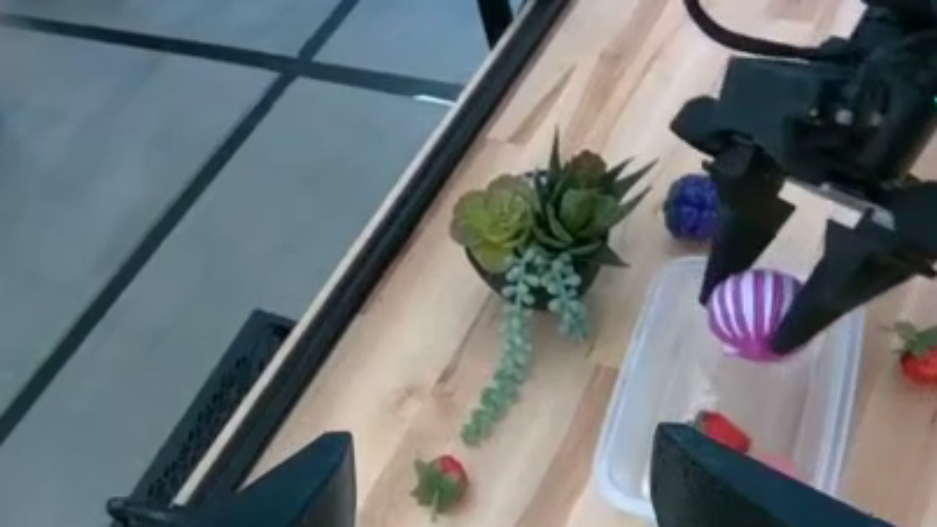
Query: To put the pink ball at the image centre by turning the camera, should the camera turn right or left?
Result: right
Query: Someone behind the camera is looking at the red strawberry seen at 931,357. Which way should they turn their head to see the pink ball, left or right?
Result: left
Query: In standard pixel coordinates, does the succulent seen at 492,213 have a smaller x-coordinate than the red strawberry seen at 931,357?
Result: yes
